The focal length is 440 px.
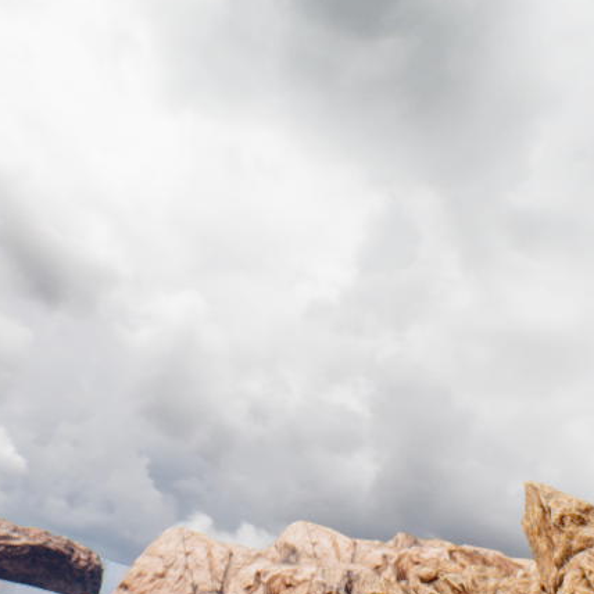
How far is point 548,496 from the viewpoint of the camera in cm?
6697

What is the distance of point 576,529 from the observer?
60.1m

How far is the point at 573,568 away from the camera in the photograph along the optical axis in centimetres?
5617

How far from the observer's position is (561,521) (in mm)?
61216

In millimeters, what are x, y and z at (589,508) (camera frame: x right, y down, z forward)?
(40421, 29669, 61847)

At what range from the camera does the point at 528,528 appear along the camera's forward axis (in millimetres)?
70317

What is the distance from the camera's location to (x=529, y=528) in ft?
230

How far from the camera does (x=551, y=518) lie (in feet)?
208

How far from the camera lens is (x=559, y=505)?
2515 inches

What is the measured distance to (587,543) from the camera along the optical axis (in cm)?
5820
